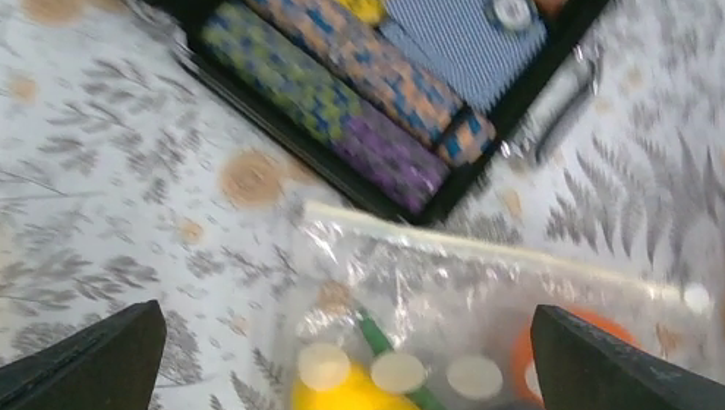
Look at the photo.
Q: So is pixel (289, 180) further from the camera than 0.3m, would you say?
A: yes
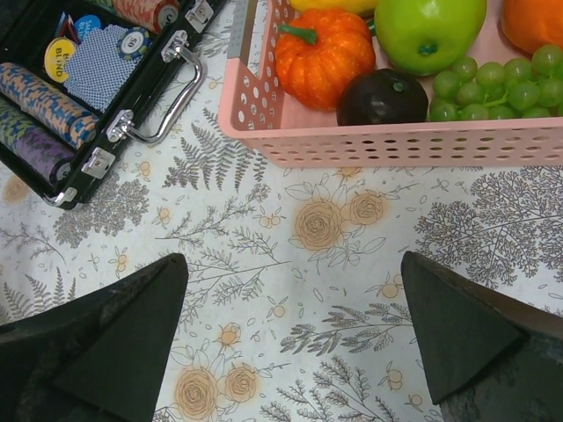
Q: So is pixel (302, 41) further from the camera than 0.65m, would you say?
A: no
